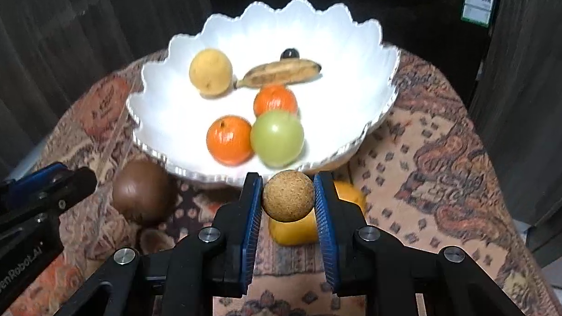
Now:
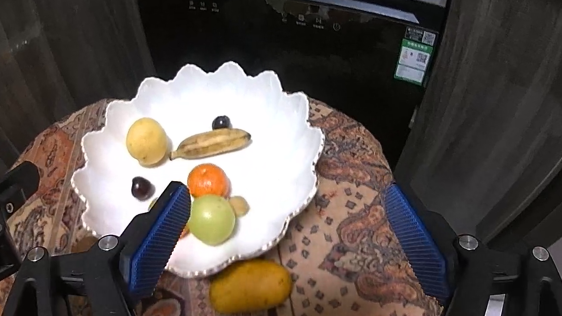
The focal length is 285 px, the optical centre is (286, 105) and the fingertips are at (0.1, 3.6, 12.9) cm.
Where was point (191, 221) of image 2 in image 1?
[256, 138]
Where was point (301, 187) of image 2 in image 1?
[376, 102]
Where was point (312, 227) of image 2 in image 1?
[387, 154]
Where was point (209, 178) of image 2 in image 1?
[279, 96]
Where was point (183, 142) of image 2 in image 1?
[249, 71]
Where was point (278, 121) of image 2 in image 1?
[349, 51]
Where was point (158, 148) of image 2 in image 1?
[223, 75]
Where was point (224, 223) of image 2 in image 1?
[293, 139]
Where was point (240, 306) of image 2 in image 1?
[303, 237]
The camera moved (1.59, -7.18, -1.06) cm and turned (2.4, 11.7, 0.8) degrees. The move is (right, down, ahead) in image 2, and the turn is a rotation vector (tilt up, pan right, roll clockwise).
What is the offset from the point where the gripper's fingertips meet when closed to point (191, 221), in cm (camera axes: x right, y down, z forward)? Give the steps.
In image 1: (256, 138)
Lens distortion: too large to triangulate
Estimated depth ~ 24.2 cm
Right of the camera ~ -8.9 cm
Down from the camera ~ 11.0 cm
Offset = (right, down, depth) - fingertips = (-8.9, 11.0, 24.2) - (0.1, 3.6, 12.9) = (-9.0, 7.4, 11.3) cm
Is that point where the fingertips would close? no
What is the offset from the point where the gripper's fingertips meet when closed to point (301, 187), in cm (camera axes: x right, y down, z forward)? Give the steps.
In image 1: (376, 102)
Lens distortion: small
With the camera's turn undone = (376, 102) rotated by (-2.4, -11.7, -0.8) degrees = (315, 113)
Parallax in y = 113 - 187 = -74 px
Pixels from centre = 113 - 105 = 8 px
Depth = (focal length * move down - pixels from centre * move ahead) / parallax = (285 * (-7.18) - 8 * (-1.06)) / (-74) = (-2046.3 - (-8.48)) / (-74) = -2037.82 / (-74) = 27.5 cm
Right of the camera ~ 1.4 cm
Down from the camera ~ 8.2 cm
Offset = (right, down, depth) - fingertips = (1.4, 8.2, 27.5) - (0.1, 3.6, 12.9) = (1.3, 4.6, 14.6) cm
Is that point where the fingertips would close? no
